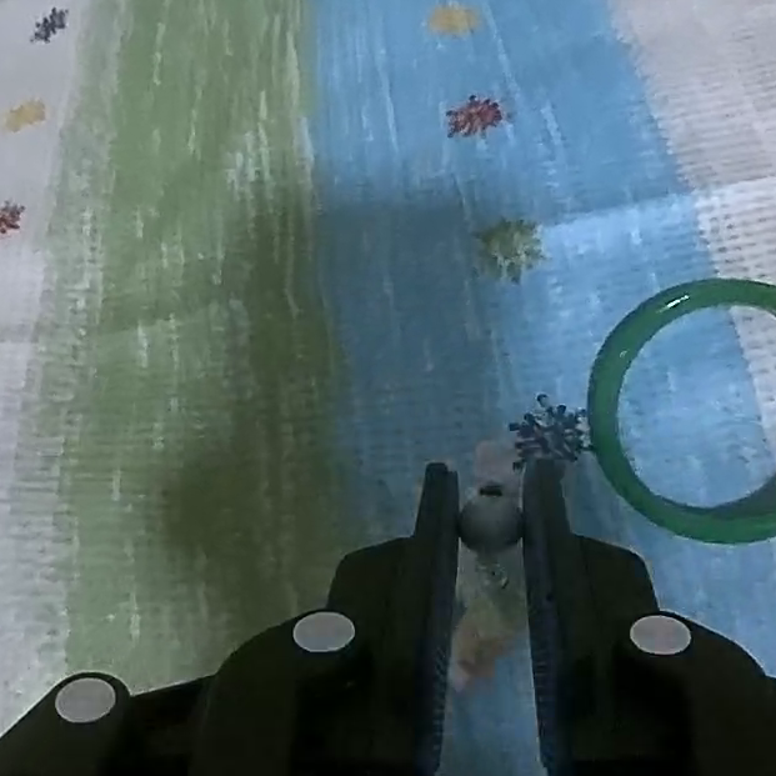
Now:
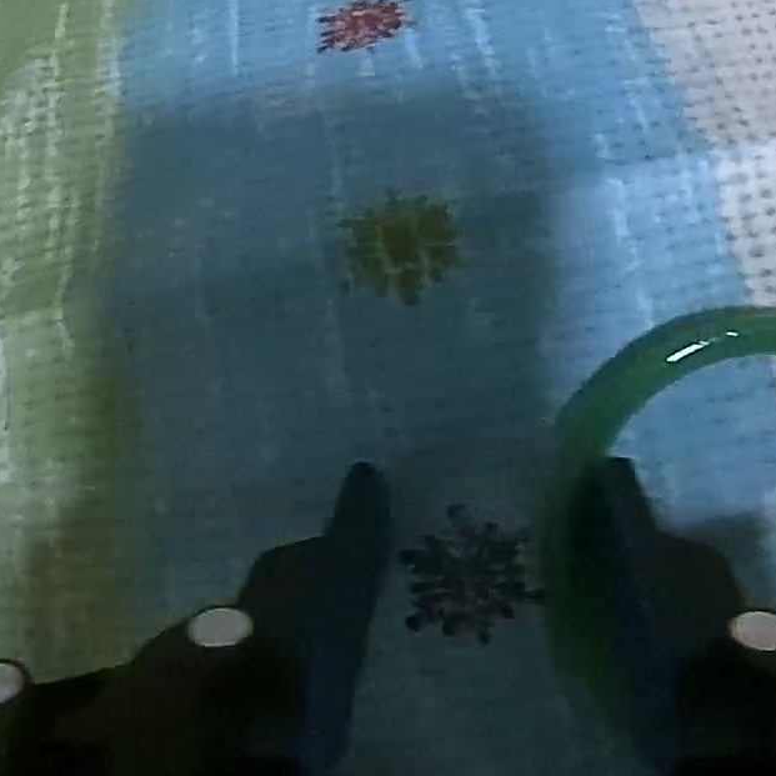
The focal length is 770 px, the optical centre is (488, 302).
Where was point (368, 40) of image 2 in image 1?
[480, 128]
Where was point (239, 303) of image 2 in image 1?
[410, 284]
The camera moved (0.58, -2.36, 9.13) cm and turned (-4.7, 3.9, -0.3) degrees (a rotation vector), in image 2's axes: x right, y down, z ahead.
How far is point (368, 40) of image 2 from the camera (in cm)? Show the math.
In image 1: (480, 128)
Lens distortion: too large to triangulate
Depth by eye ≈ 15.5 cm
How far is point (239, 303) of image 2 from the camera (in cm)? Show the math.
In image 1: (410, 284)
Lens distortion: too large to triangulate
Depth by eye ≈ 13.1 cm
